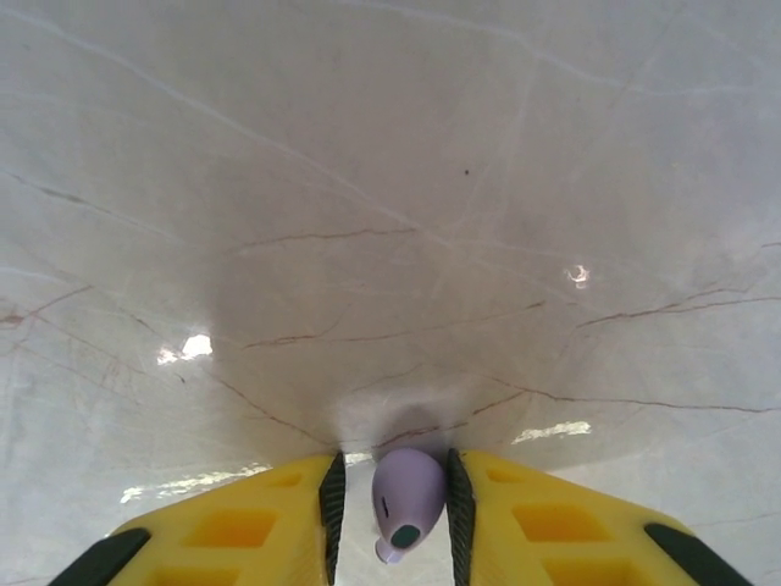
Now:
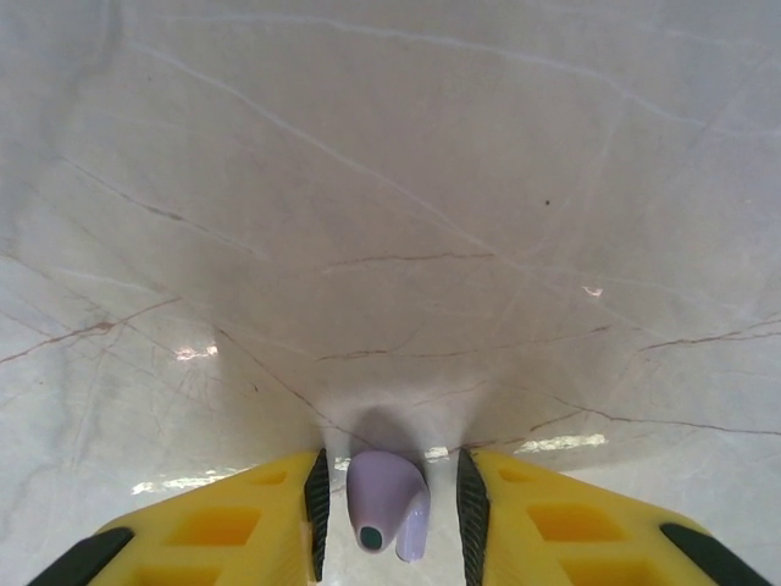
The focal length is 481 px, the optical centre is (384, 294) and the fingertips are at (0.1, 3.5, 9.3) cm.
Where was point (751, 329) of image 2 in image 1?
[689, 300]
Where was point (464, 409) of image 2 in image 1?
[402, 394]
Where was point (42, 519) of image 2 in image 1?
out of view
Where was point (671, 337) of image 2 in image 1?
[609, 312]
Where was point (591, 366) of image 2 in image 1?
[529, 345]
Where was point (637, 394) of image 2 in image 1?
[579, 373]
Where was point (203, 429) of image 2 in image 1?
[133, 425]
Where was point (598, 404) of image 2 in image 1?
[540, 384]
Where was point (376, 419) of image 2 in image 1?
[312, 408]
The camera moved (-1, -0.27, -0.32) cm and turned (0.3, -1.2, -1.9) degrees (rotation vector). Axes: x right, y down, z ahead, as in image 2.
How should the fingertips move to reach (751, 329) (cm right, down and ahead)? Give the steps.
In image 1: (689, 300)
Lens distortion: small
Without the rotation = (689, 300) rotated by (-0.3, 1.2, 1.9) degrees = (703, 313)
Shift in x = 703 − 751 = -48 px
Pixels from centre = 703 − 384 = 319 px
Depth = (focal length × move right − pixels from centre × move ahead) ÷ shift = (481 × (-1) − 319 × (-0.32)) ÷ (-48) = (-481 − (-102.08)) ÷ (-48) = -378.92 ÷ (-48) = 7.9 cm
Right of the camera = (x − centre x) × depth ÷ focal length = (751 − 384) × 7.9 ÷ 481 = 6.0 cm
Down from the camera = (y − centre y) × depth ÷ focal length = (329 − 294) × 7.9 ÷ 481 = 0.6 cm
Offset = (right, down, depth) − fingertips = (6.0, 0.6, 7.9) − (0.1, 3.5, 9.3) = (5.9, -2.9, -1.4) cm
If I closed now, would that point be between the fingertips? no
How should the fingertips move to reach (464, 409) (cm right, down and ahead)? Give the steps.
In image 1: (402, 394)
Lens distortion: small
Without the rotation = (402, 394) rotated by (-0.3, 1.2, 1.9) degrees = (409, 397)
Shift in x = 409 − 464 = -55 px
Pixels from centre = 409 − 384 = 25 px
Depth = (focal length × move right − pixels from centre × move ahead) ÷ shift = (481 × (-1) − 25 × (-0.32)) ÷ (-55) = (-481 − (-8)) ÷ (-55) = -473 ÷ (-55) = 8.6 cm
Right of the camera = (x − centre x) × depth ÷ focal length = (464 − 384) × 8.6 ÷ 481 = 1.4 cm
Down from the camera = (y − centre y) × depth ÷ focal length = (409 − 294) × 8.6 ÷ 481 = 2.1 cm
Offset = (right, down, depth) − fingertips = (1.4, 2.1, 8.6) − (0.1, 3.5, 9.3) = (1.3, -1.4, -0.7) cm
If I closed now, would that point be between the fingertips? maybe
